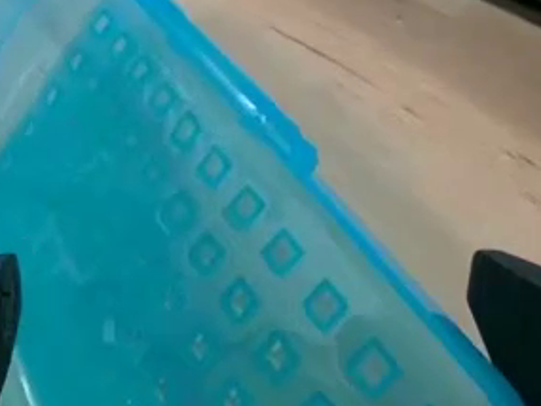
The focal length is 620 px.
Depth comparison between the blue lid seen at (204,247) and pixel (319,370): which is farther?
the blue lid seen at (204,247)
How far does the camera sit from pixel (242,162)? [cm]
roughly 18.2 cm
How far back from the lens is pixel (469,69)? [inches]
roughly 6.6 in
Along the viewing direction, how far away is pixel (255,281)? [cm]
roughly 17.0 cm
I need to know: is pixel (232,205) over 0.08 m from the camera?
yep
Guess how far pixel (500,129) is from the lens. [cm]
roughly 16.0 cm
